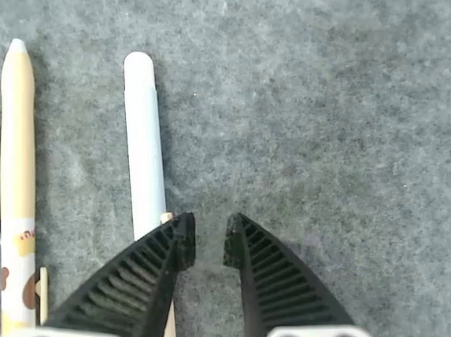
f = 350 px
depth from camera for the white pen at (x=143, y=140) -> 131 mm
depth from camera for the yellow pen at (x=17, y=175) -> 128 mm
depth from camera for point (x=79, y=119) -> 140 mm
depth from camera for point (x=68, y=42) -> 144 mm
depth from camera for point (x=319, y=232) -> 139 mm
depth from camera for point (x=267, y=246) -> 112 mm
